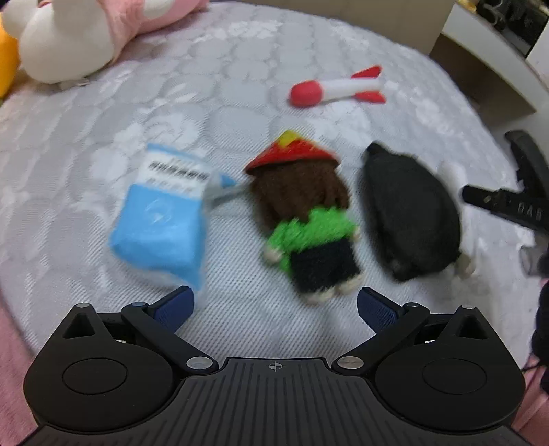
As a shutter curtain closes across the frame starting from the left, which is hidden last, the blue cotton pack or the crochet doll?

the crochet doll

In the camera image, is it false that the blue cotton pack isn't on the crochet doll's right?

no

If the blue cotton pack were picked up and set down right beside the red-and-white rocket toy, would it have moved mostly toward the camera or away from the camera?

away from the camera

